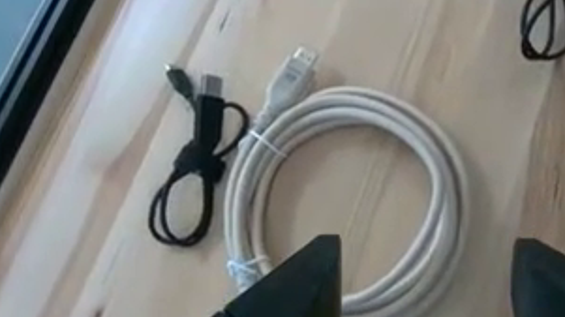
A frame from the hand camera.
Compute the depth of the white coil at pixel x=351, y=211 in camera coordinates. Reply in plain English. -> Looking through the camera, the white coil at pixel x=351, y=211 is about 34.2 centimeters away.
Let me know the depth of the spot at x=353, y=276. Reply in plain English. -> The spot at x=353, y=276 sits 33.0 centimeters from the camera.
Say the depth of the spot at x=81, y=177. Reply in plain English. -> By my estimate, the spot at x=81, y=177 is 41.7 centimeters from the camera.
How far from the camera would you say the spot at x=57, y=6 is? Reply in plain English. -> By my estimate, the spot at x=57, y=6 is 45.8 centimeters from the camera.
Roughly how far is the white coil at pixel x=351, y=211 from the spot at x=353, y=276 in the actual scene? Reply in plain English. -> A string stretched from the white coil at pixel x=351, y=211 to the spot at x=353, y=276 would measure 3.7 centimeters.
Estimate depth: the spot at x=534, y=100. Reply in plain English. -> The spot at x=534, y=100 lies at roughly 32.3 centimeters from the camera.
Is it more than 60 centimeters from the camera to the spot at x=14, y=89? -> nope
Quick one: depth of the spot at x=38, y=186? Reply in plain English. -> The spot at x=38, y=186 appears at a camera distance of 42.7 centimeters.
